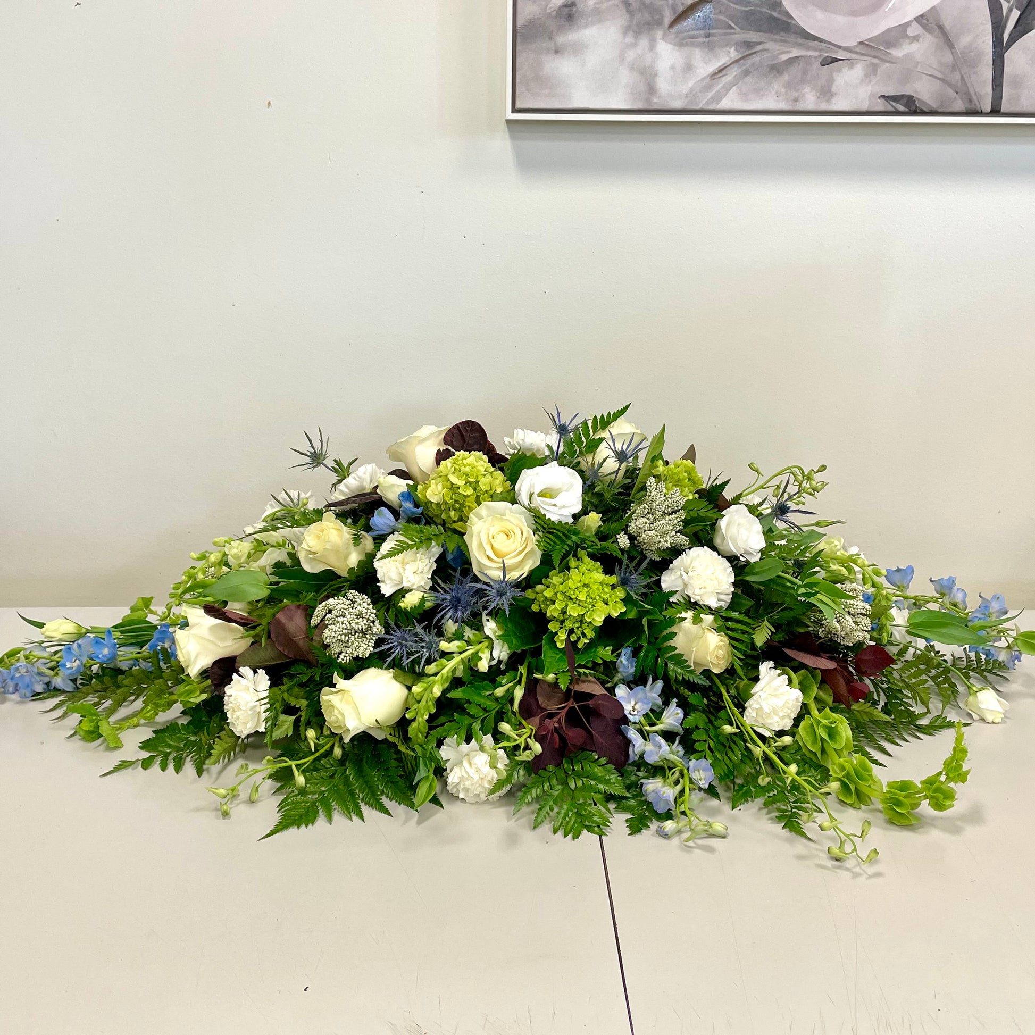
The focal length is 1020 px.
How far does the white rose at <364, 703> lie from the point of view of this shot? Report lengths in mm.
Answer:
899 mm
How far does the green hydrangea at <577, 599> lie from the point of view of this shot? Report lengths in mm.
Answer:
901 mm
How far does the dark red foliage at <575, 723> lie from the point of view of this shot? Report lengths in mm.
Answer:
937 mm
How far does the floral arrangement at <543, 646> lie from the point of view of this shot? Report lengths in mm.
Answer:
924 mm
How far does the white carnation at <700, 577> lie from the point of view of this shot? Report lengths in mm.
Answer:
941 mm
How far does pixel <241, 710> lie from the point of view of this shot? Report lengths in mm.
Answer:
930 mm
